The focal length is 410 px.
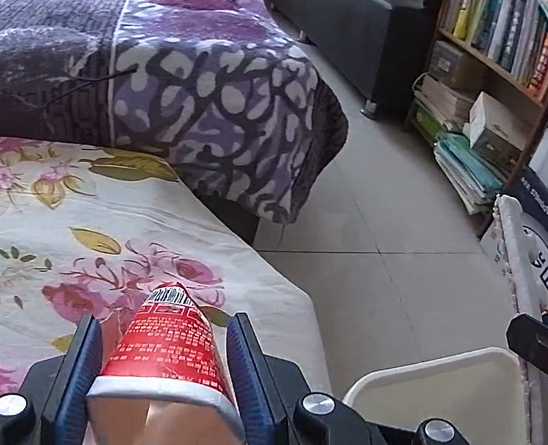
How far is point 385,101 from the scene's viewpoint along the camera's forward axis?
4.135 feet

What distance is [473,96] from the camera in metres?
1.08

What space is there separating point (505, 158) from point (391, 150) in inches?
14.80

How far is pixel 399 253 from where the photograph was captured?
0.85 m

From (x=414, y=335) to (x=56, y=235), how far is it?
2.014 ft

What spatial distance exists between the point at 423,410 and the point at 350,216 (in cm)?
59.3

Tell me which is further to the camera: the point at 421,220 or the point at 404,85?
the point at 404,85

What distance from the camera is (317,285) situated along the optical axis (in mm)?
731

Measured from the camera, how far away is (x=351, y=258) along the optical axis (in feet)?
2.64

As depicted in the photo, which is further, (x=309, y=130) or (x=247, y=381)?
(x=309, y=130)

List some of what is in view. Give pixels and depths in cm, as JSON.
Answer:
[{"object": "black bench", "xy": [354, 5], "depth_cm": 124.9}, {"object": "crushed red paper cup", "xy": [174, 373], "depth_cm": 9.1}, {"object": "purple blanket", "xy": [53, 52], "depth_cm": 44.1}]

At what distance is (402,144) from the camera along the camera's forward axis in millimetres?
1241

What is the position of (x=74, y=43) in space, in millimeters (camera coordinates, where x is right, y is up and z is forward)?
(-249, 241, 459)

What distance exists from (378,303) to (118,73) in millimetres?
576

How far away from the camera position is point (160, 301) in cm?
13.2

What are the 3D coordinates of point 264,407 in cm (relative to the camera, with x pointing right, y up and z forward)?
(0.0, -3.8, 8.0)

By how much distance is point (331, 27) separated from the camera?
1.45 meters

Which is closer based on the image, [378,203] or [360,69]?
[378,203]
